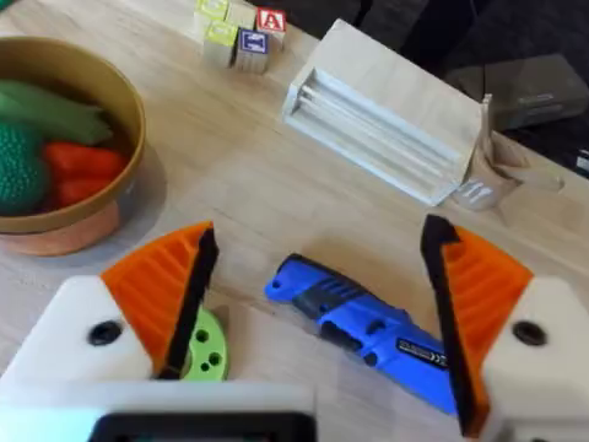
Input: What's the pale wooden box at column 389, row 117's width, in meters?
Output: 0.118 m
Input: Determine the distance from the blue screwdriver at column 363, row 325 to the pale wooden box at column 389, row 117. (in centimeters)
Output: 20.4 cm
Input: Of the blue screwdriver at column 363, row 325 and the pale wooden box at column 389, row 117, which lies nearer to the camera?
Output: the blue screwdriver
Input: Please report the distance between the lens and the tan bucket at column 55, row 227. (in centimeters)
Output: 27.4 cm
